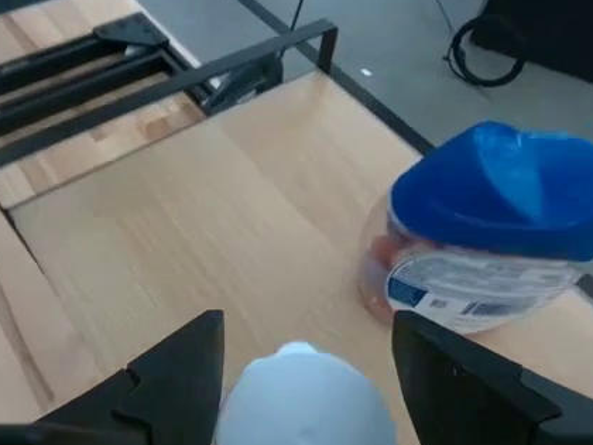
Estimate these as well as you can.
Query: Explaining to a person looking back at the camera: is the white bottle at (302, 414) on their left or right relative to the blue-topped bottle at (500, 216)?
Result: Right
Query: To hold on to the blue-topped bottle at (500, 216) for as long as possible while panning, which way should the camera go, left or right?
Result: Right
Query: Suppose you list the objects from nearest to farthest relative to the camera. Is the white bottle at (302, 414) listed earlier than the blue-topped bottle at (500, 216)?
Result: Yes
